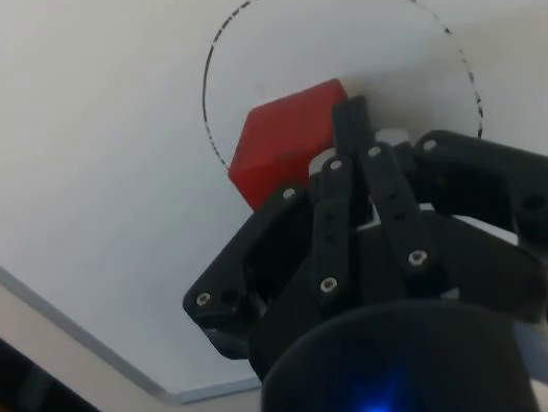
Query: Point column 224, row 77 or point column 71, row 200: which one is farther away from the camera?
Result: point column 71, row 200
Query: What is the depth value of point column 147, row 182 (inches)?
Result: 14.2 in
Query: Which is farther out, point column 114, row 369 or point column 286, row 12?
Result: point column 114, row 369
